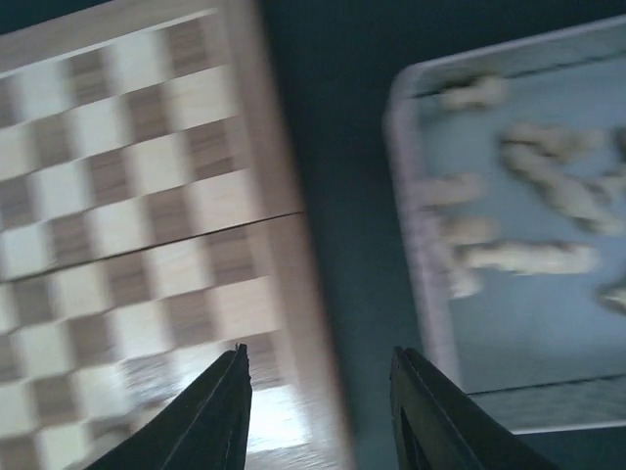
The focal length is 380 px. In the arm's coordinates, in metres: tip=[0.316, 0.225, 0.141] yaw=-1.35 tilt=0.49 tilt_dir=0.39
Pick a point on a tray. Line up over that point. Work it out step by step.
Tray: at (531, 345)
Spot straight below the gripper: (338, 299)
Offset right in the picture ≈ 0.108 m
Offset up in the picture ≈ -0.023 m
Picture right, in the arm's axes = (cos(yaw), sin(yaw)) = (cos(-1.35), sin(-1.35)) = (0.219, -0.976)
Picture up, in the arm's axes = (-sin(yaw), cos(yaw)) = (0.976, 0.219)
Move = offset right × picture right + offset up × picture up = 0.108 × (0.219, -0.976) + (-0.023) × (0.976, 0.219) = (0.001, -0.110) m
Goal = tip + move = (0.316, 0.225) + (0.001, -0.110) = (0.317, 0.115) m
Length of the move = √(0.001² + (-0.110)²) = 0.110 m
Lined up already (within 0.02 m)? 0.110 ≥ 0.02, so no
